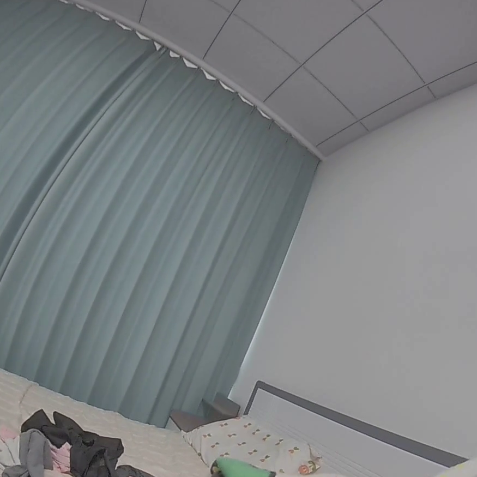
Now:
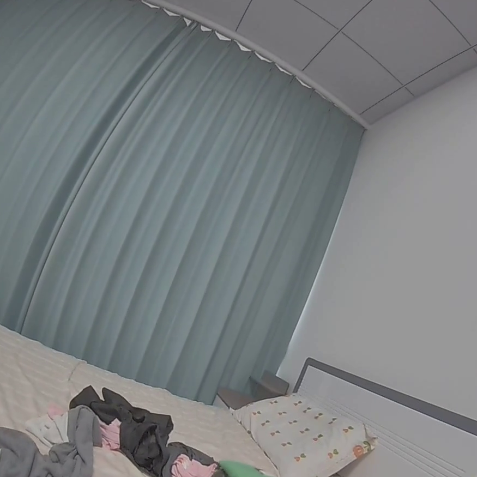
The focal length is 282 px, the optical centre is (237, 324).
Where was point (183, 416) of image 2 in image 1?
[134, 439]
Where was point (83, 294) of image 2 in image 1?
[37, 315]
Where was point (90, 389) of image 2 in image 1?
[41, 413]
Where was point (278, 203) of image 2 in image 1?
[232, 230]
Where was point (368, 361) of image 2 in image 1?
[314, 384]
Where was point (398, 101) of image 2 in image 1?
[352, 135]
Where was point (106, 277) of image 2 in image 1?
[60, 299]
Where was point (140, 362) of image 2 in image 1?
[93, 384]
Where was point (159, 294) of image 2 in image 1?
[113, 317]
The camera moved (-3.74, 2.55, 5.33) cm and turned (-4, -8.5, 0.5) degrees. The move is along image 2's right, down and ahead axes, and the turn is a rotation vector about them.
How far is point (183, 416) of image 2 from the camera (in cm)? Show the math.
Match in image 1: (134, 439)
Lens distortion: too large to triangulate
Estimated depth ~ 120.3 cm
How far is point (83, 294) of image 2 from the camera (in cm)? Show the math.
Match in image 1: (37, 315)
Lens distortion: too large to triangulate
Estimated depth ~ 153.2 cm
